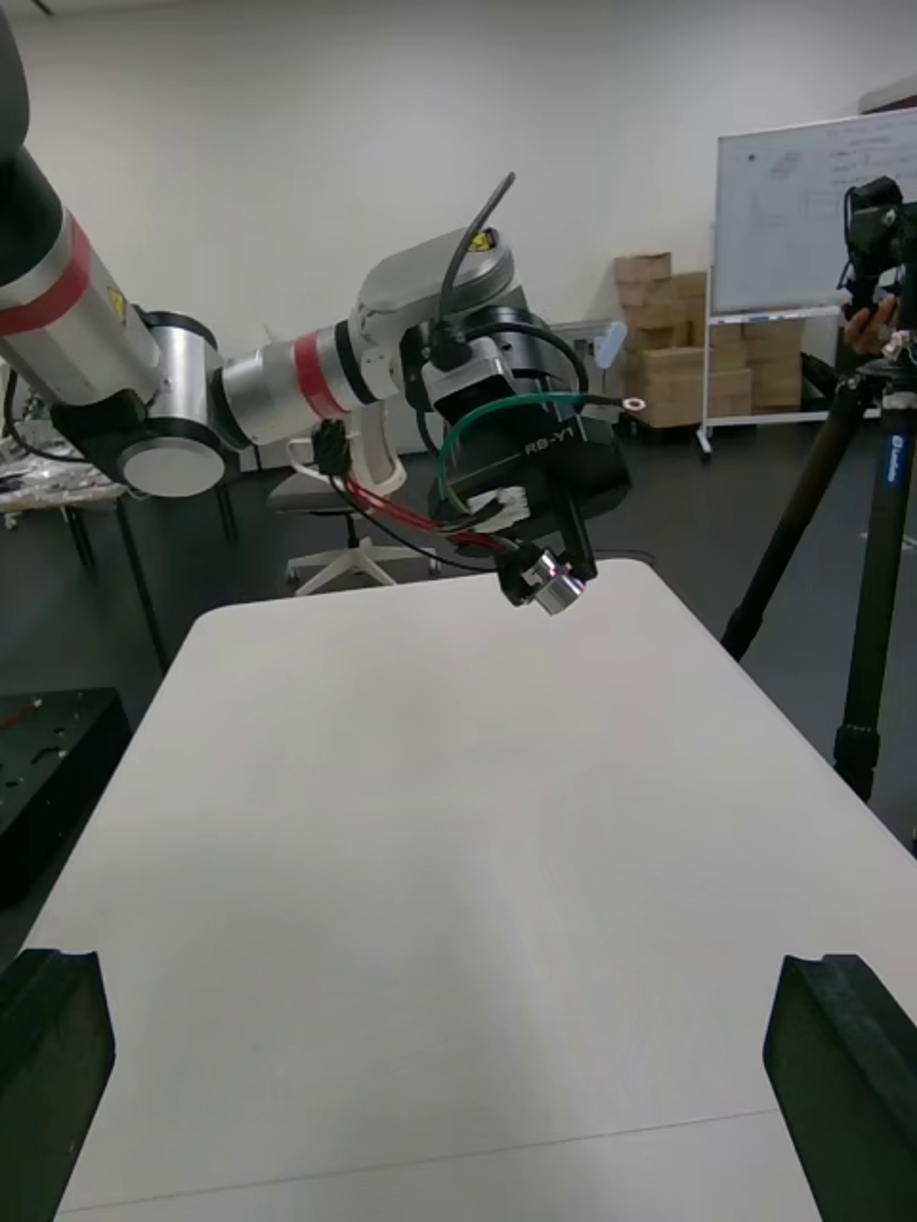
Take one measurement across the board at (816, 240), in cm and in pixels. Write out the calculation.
Physical size ≈ 84.3 cm
Endpoints: (806, 126), (823, 304)
Size in the image = √((823 - 806)² + (304 - 126)²) = 179 px
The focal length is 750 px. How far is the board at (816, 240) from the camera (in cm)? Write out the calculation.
Distance = focal length · physical size / size in the image = 750 · 84.3 / 179 = 353.2 cm
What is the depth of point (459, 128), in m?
4.277
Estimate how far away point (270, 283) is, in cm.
453.7
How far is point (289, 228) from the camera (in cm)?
443.2
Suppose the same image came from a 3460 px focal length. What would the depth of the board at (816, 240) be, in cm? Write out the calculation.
Distance = focal length · physical size / size in the image = 3460 · 84.3 / 179 = 1629.5 cm
